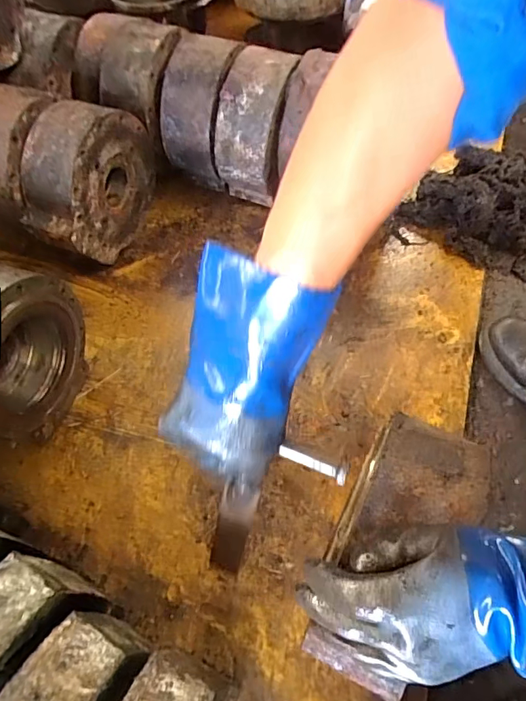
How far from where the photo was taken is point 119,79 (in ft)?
2.360

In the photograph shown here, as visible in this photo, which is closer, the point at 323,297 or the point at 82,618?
the point at 323,297

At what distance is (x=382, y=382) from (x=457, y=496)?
30.7 centimetres

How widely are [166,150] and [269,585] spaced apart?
0.683 meters

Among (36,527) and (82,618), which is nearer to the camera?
(82,618)

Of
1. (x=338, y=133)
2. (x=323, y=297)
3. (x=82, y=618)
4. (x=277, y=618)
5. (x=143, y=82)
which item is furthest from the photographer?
(x=143, y=82)

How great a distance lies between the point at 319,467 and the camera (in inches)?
14.78

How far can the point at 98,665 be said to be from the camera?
0.354 meters

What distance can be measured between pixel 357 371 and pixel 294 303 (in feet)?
1.296

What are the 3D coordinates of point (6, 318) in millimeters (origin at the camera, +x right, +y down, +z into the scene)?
(-287, -36, 516)

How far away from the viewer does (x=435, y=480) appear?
37.5cm

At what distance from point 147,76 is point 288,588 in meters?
0.757

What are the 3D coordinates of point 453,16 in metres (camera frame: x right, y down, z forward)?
(0.082, -0.144, 0.197)

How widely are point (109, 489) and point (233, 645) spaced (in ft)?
0.777

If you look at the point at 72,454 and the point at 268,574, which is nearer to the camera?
the point at 268,574

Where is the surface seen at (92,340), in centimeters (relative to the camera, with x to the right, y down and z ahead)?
(-26.4, -1.6, 71.3)

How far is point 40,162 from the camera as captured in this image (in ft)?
2.099

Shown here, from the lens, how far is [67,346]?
0.591 meters

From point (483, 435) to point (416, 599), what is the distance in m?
0.378

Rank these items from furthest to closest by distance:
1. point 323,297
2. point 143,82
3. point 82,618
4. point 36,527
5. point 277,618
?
point 143,82, point 36,527, point 277,618, point 82,618, point 323,297

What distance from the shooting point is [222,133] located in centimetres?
71.7

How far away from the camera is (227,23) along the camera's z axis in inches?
46.95

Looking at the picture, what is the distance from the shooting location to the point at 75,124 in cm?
63.5
